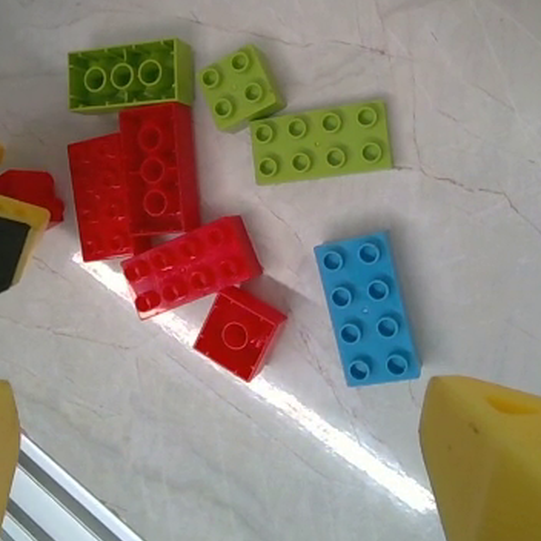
Q1. In the displayed image, does the lime green brick at (240, 91) lie down or up relative to the blue brick at (357, 271)?
A1. up

Q2. Can you tell if the blue brick at (357, 271) is to the right of your hand? Write 1 for yes and 0 for no.
A2. 1

Q3. For a robot that picked up the blue brick at (357, 271), which way would it carry it to reach the lime green brick at (240, 91), left or right in the frame?
A3. left

